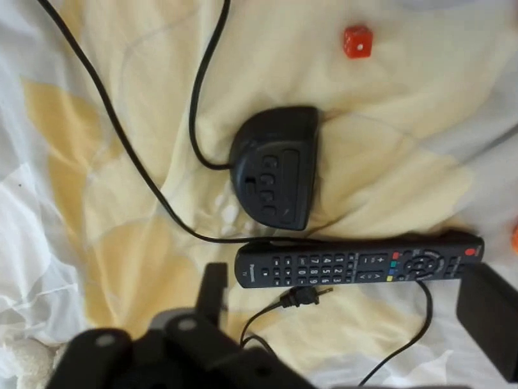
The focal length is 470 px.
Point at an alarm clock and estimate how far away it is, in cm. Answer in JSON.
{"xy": [279, 170], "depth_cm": 35.0}
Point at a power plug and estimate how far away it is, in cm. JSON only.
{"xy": [301, 296], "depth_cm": 45.0}
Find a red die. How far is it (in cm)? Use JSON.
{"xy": [358, 41], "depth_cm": 30.7}
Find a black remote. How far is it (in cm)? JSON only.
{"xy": [358, 261], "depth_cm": 40.5}
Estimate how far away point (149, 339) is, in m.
0.120
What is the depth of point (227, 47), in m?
0.328
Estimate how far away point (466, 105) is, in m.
0.335
